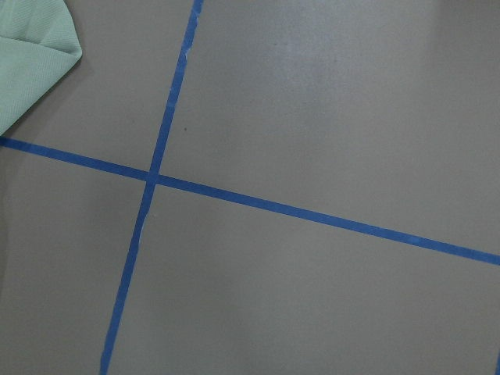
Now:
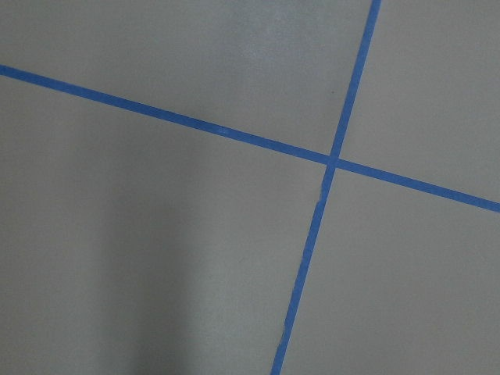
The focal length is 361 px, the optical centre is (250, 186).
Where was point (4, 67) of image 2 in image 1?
[202, 186]
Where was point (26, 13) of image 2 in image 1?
[221, 133]
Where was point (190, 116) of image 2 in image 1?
[380, 227]
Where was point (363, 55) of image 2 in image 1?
out of view
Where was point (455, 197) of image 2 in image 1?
out of view
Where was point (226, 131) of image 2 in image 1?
[416, 240]
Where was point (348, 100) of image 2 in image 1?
out of view
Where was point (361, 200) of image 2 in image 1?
out of view
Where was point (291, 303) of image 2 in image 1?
out of view
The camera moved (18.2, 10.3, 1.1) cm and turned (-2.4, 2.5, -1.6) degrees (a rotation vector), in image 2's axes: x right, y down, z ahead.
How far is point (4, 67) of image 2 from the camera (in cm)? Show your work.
Same point in image 1: (202, 186)
Lens distortion: small
Without the rotation = (202, 186) rotated by (2.4, -2.5, 1.6) degrees = (186, 169)
Shift in x = 186 − 4 = 182 px
Pixels from centre = 186 − 250 = -64 px
Depth = (focal length × move right − pixels from centre × move ahead) / shift = (361 × 18.2 − (-64) × 1.1) / 182 = (6570.2 − (-70.4)) / 182 = 6640.6 / 182 = 36.5 cm
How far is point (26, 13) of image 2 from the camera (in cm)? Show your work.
Same point in image 1: (221, 133)
Lens distortion: small
Without the rotation = (221, 133) rotated by (2.4, -2.5, 1.6) degrees = (207, 116)
Shift in x = 207 − 26 = 181 px
Pixels from centre = 207 − 250 = -43 px
Depth = (focal length × move right − pixels from centre × move ahead) / shift = (361 × 18.2 − (-43) × 1.1) / 181 = (6570.2 − (-47.3)) / 181 = 6617.5 / 181 = 36.6 cm
